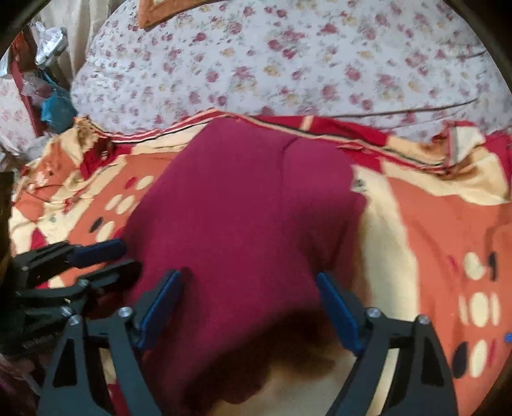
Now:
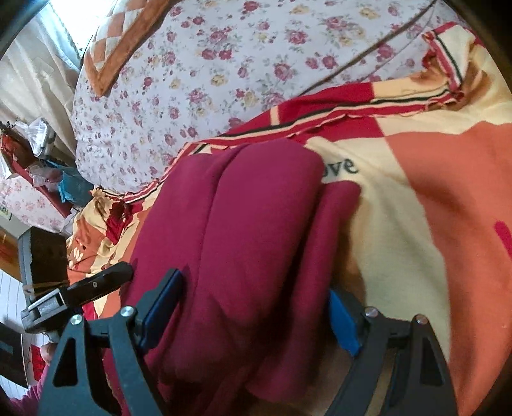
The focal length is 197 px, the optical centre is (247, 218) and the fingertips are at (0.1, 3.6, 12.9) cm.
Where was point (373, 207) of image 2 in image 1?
[371, 219]
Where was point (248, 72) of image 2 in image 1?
[301, 78]
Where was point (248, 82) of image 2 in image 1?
[297, 85]
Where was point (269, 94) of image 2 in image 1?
[308, 104]
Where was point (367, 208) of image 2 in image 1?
[367, 218]
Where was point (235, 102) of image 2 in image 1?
[277, 95]
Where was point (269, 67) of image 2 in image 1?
[320, 84]
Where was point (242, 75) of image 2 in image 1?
[294, 77]
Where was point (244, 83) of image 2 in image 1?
[293, 84]
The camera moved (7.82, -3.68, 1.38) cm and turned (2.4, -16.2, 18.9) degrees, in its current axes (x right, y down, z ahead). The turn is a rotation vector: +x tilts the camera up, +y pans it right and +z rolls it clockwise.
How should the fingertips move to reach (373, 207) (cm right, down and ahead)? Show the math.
Same point in image 1: (371, 219)
Lens distortion: too large to triangulate
Depth by eye ≈ 11.8 cm
Right of the camera ≈ 8.9 cm
Down from the camera ≈ -0.8 cm
From the fingertips = (right, down, depth) - fingertips = (8.9, -0.8, 11.8) - (0.1, 3.6, 12.9) = (8.8, -4.4, -1.1) cm
Between the fingers? no
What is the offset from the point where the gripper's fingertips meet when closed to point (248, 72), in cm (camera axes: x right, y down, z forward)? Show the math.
Same point in image 1: (301, 78)
Lens distortion: large, but it has little effect on this depth
Corrected for the turn = (301, 78) rotated by (-2.4, 16.2, -18.9) degrees = (311, 59)
Parallax in x = 311 - 248 = 63 px
Pixels from centre = 311 - 247 = 64 px
Depth = (focal length * move right - pixels from centre * move ahead) / parallax = (197 * 7.82 - 64 * 1.38) / 63 = (1540.54 - 88.32) / 63 = 1452.22 / 63 = 23.1 cm
Right of the camera ≈ 0.1 cm
Down from the camera ≈ -21.6 cm
From the fingertips = (right, down, depth) - fingertips = (0.1, -21.6, 23.1) - (0.1, 3.6, 12.9) = (0.0, -25.2, 10.2) cm
Between the fingers? no
